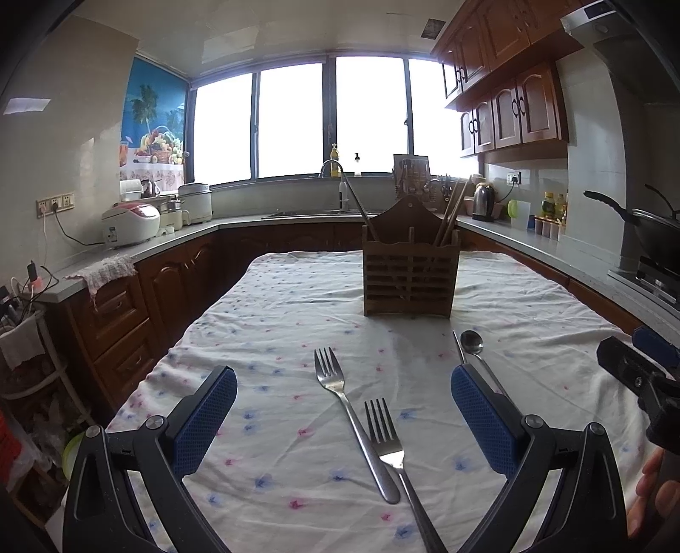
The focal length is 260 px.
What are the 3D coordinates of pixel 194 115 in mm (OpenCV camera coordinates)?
(-1384, -1614, 1704)

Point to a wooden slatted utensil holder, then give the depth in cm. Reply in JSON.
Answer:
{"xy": [410, 277], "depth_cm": 38.7}

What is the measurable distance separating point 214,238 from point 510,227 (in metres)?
1.676

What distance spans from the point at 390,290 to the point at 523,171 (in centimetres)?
166.2

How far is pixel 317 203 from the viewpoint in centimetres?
192.1

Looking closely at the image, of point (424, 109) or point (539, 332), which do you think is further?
point (424, 109)

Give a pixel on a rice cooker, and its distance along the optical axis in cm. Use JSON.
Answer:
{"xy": [130, 223], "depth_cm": 90.1}

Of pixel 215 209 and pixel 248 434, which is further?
pixel 215 209

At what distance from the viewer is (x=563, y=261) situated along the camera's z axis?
0.552 metres

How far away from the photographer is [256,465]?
16.8 centimetres

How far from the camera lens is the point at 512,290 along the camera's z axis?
492mm

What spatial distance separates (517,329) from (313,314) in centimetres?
33.5

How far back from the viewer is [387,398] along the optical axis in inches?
9.61

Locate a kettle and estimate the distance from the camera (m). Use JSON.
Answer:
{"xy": [485, 202], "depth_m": 1.359}

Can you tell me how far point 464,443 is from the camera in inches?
7.09

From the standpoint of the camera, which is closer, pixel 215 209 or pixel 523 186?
pixel 523 186

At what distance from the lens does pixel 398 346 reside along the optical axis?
12.93 inches

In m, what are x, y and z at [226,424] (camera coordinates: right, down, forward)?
(-0.111, 0.126, 0.205)

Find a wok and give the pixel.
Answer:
(650, 230)

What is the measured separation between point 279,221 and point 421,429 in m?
1.366

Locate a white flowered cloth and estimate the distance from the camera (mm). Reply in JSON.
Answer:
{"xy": [276, 323], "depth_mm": 392}

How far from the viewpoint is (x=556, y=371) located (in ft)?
0.792
